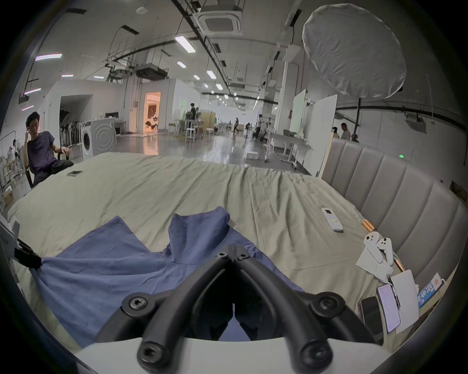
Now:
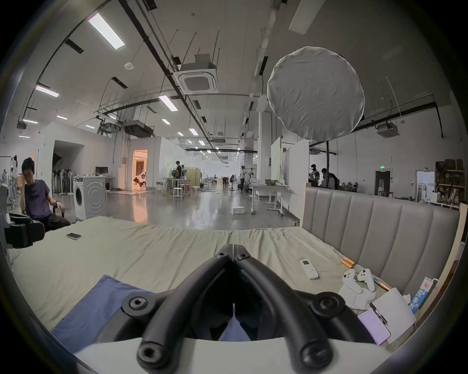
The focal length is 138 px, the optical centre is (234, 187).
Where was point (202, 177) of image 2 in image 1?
[217, 122]
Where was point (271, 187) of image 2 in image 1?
[289, 138]
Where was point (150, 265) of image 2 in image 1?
[151, 191]
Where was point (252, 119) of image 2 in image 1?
[276, 69]
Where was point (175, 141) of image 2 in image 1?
[191, 84]
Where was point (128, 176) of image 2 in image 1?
[139, 120]
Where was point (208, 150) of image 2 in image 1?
[225, 95]
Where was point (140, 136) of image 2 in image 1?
[153, 79]
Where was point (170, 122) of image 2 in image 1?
[186, 65]
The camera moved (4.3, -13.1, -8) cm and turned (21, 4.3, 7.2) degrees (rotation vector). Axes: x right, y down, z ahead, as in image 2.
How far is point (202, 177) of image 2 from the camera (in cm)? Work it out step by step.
Match in image 1: (217, 122)
Lens distortion: too large to triangulate
Estimated depth ~ 738.5 cm
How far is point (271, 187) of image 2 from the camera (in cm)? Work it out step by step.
Match in image 1: (289, 138)
Lens distortion: too large to triangulate
Estimated depth ~ 337.6 cm
